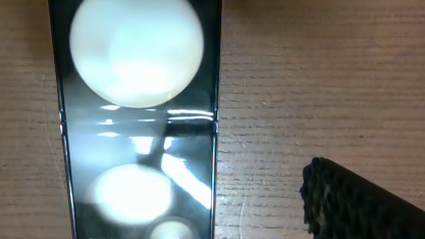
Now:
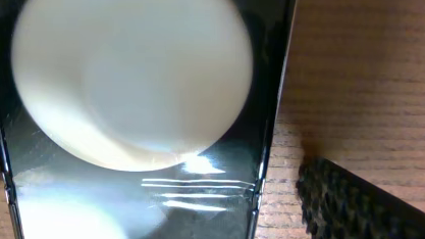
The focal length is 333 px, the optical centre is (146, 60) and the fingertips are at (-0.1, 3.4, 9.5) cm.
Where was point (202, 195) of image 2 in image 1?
[181, 123]
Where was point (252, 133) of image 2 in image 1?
[207, 82]
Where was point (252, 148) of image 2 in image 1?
[208, 91]
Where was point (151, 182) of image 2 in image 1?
[150, 114]
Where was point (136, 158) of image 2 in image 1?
[140, 99]
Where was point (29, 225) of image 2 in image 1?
[73, 150]
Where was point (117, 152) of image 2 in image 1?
[129, 95]
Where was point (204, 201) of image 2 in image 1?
[183, 127]
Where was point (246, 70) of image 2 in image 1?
[199, 42]
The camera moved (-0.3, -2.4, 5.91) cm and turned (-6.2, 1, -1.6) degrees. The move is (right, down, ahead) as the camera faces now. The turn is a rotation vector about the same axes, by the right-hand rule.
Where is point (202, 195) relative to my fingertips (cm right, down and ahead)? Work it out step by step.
Match in image 1: (181, 123)
Lens distortion: small
Corrected for the turn = (181, 123) rotated by (6.2, -1, 1.6) degrees = (173, 87)
Disparity in y = 87 - 195 = -108 px
Pixels from centre = 87 - 60 = 27 px
Depth = (focal length * move down - pixels from centre * move ahead) / disparity = (333 * (-2.4) - 27 * 5.91) / (-108) = (-799.2 - 159.57) / (-108) = -958.77 / (-108) = 8.9 cm
Right of the camera = (x - centre x) * depth / focal length = (202 - 146) * 8.9 / 333 = 1.5 cm
Down from the camera = (y - centre y) * depth / focal length = (195 - 60) * 8.9 / 333 = 3.6 cm
From the fingertips = (right, down, depth) - fingertips = (1.5, 3.6, 8.9) - (-0.1, 3.4, 9.5) = (1.6, 0.2, -0.6) cm
Is that point where the fingertips would close? yes
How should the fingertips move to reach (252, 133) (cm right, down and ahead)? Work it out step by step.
Match in image 1: (207, 82)
Lens distortion: small
Corrected for the turn = (207, 82) rotated by (6.2, -1, 1.6) degrees = (201, 48)
Disparity in y = 48 - 133 = -85 px
Pixels from centre = 48 - 60 = -12 px
Depth = (focal length * move down - pixels from centre * move ahead) / disparity = (333 * (-2.4) - (-12) * 5.91) / (-85) = (-799.2 - (-70.92)) / (-85) = -728.28 / (-85) = 8.6 cm
Right of the camera = (x - centre x) * depth / focal length = (252 - 146) * 8.6 / 333 = 2.7 cm
Down from the camera = (y - centre y) * depth / focal length = (133 - 60) * 8.6 / 333 = 1.9 cm
From the fingertips = (right, down, depth) - fingertips = (2.7, 1.9, 8.6) - (-0.1, 3.4, 9.5) = (2.8, -1.5, -0.9) cm
Is that point where the fingertips would close? maybe
